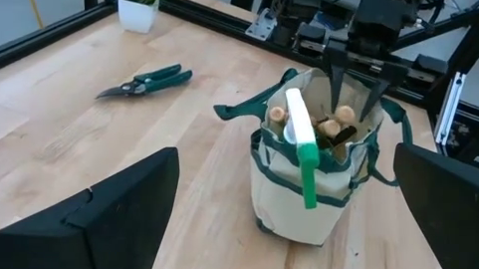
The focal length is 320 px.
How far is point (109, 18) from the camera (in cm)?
69.5
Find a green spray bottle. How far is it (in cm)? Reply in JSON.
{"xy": [302, 138], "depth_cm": 24.7}
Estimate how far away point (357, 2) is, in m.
1.005
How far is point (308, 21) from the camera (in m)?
0.724
